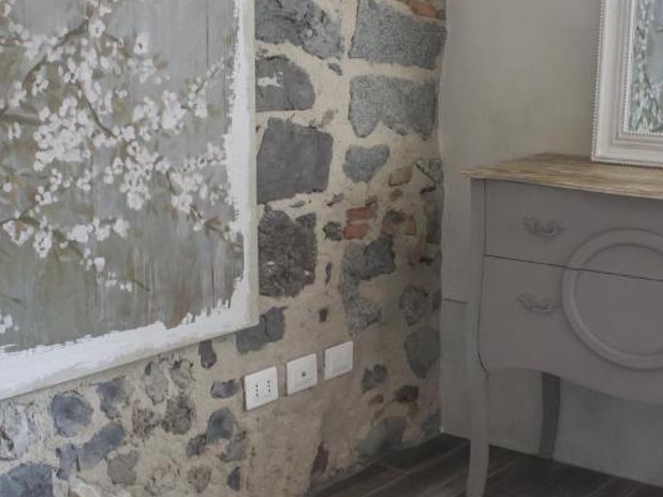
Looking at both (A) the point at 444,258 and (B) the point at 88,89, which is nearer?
(B) the point at 88,89

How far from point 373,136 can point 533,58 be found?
0.52 m

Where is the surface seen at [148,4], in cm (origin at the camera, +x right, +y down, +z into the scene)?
(-41, -55, 272)

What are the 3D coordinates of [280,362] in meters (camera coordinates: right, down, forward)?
(-0.13, 0.30, 3.25)

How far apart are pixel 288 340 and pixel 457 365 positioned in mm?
752

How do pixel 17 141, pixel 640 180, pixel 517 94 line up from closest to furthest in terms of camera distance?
pixel 17 141
pixel 640 180
pixel 517 94

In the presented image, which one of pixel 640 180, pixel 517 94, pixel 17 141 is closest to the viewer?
pixel 17 141

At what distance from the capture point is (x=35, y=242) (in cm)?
258

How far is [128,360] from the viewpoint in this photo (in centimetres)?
281

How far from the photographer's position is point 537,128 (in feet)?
11.5

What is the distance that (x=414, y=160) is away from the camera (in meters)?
3.63

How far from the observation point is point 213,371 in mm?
3062

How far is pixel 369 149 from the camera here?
11.3 feet

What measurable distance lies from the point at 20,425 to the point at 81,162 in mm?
579

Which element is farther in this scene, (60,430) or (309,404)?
(309,404)

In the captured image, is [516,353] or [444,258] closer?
[516,353]

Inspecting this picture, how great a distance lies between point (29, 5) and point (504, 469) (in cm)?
195

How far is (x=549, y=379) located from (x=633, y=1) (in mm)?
1112

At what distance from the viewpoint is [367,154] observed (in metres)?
3.44

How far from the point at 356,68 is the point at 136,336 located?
3.33 feet

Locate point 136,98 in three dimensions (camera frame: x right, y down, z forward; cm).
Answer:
(-44, -34, 273)

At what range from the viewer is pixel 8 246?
2530 millimetres

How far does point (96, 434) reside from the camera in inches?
110
